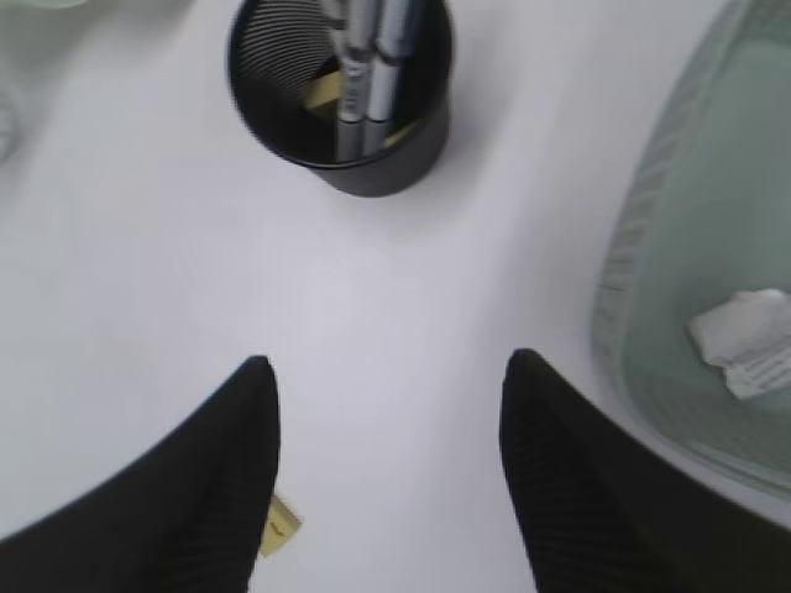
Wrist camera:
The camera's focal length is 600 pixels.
1. alignment move for the yellow eraser at (x=284, y=524)?
2.0 inches left, 6.4 inches down
2. alignment move for the pen holder at (x=284, y=77)?
1.7 inches left, 1.7 inches up
3. how much left or right till im lined up with the small white scrap at (x=743, y=336)
6.2 inches right
4. how far forward must the claw go to be level with the small white scrap at (x=743, y=336)
5.1 inches
5. Tool tip moves 5 inches along its heading. Still short of the pen holder at (x=284, y=77) afterwards? Reply YES or NO.
YES
